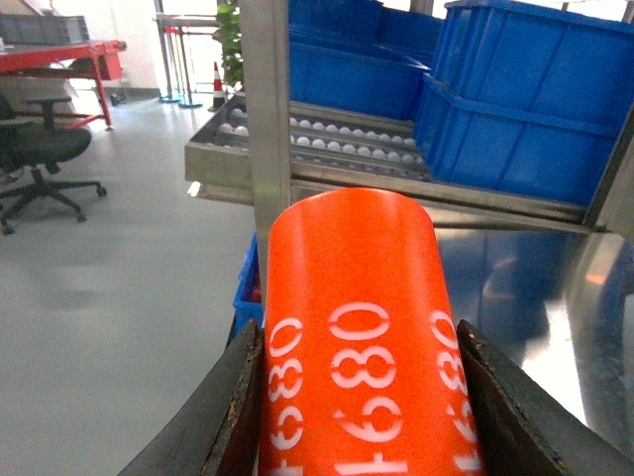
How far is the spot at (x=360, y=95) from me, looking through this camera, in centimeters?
116.1
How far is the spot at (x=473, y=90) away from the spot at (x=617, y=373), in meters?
0.504
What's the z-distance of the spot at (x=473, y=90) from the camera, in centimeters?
71.2
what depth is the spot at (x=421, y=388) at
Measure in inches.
2.9
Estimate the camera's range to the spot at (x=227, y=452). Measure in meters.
0.064
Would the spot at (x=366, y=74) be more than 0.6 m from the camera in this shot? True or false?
True.
